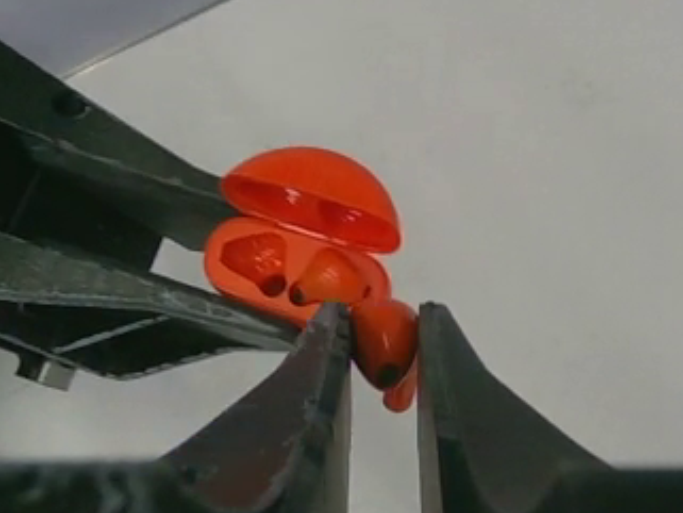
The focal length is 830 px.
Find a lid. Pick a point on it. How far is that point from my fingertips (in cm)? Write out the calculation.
Where the fingertips would meet: pixel (386, 321), depth ≈ 14.9 cm
Lid: pixel (313, 190), depth ≈ 20.0 cm
Forward = object depth − fingertip depth = 20.0 − 14.9 = 5.1 cm
Right of the fingertips ≈ -1.8 cm
Down from the fingertips ≈ -2.5 cm
Distance = √(forward² + right² + down²) = √(5.1² + (-1.8)² + (-2.5)²) = 6.0 cm
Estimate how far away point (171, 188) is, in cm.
21.9
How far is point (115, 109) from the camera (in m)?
0.64
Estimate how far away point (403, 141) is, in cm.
58.4
